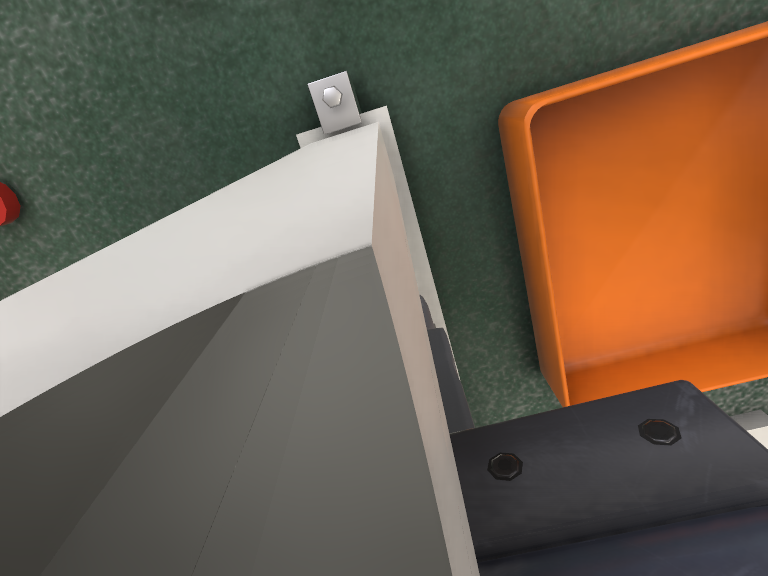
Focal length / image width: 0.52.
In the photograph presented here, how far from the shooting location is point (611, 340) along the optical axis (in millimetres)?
288

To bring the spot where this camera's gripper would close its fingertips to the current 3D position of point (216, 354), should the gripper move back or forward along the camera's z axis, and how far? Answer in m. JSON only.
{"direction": "back", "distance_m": 0.091}

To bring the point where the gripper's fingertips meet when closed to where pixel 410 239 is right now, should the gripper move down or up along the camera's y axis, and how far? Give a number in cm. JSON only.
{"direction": "up", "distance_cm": 4.2}

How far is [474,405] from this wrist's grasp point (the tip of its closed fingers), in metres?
0.190

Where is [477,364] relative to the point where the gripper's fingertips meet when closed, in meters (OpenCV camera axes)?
(0.070, 0.041, 0.144)

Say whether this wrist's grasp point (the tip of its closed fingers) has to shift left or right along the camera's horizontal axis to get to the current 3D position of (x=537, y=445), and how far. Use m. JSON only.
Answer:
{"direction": "right", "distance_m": 0.024}

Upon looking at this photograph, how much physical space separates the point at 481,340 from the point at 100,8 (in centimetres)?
29.1

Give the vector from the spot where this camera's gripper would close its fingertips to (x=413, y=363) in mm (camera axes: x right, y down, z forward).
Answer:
(4, -10, -130)

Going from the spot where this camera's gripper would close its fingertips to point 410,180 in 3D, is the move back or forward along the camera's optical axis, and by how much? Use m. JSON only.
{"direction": "forward", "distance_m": 0.092}

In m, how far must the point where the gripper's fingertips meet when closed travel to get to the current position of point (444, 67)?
0.154

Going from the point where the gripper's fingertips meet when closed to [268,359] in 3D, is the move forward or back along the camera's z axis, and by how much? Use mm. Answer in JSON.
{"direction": "back", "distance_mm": 97}

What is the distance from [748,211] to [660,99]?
9.4 cm

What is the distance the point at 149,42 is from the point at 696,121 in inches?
11.87

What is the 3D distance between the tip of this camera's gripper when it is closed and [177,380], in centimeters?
10.0

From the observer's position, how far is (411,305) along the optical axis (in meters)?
0.041

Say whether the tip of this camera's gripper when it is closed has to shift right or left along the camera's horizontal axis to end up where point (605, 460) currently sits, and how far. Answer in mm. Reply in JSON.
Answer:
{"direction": "right", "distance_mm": 30}

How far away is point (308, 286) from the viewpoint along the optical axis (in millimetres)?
81

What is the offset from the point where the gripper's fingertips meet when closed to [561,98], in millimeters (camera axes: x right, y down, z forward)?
(81, -100, 29)

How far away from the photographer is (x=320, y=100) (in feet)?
0.660

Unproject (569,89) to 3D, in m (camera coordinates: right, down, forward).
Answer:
(0.086, -0.092, 0.191)
